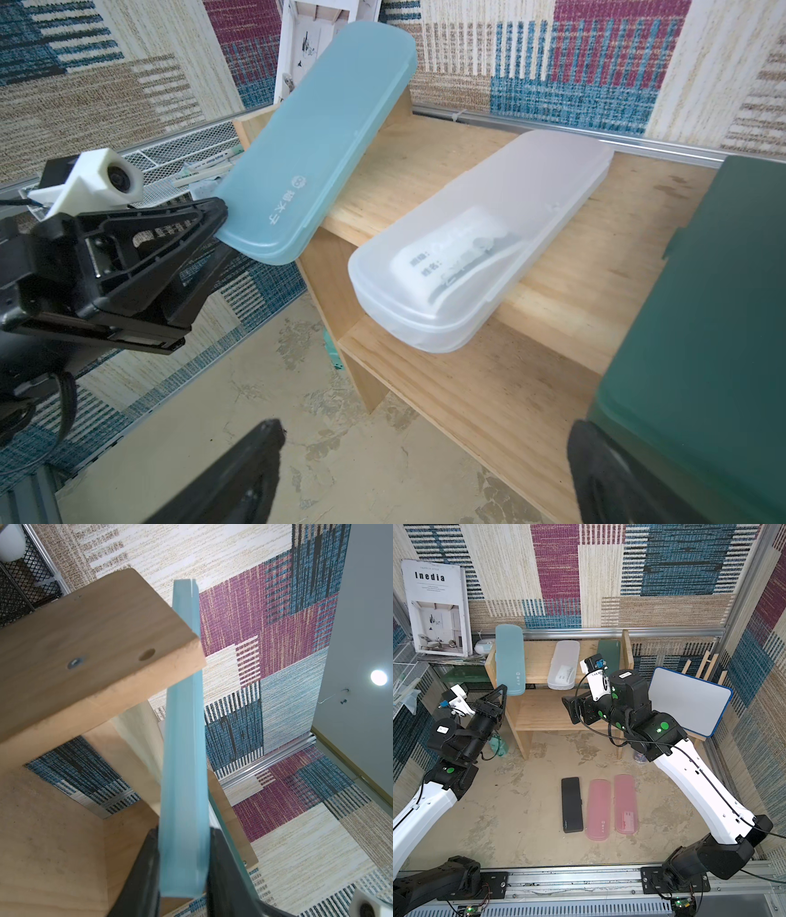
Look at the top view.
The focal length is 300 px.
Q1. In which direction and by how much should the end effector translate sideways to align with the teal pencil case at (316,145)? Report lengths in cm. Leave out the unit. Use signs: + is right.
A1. -8.3

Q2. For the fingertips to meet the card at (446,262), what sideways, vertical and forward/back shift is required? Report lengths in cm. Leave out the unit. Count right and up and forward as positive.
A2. [0.9, 2.4, 7.1]

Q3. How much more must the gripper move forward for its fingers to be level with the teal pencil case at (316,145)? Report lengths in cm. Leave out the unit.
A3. 17.7

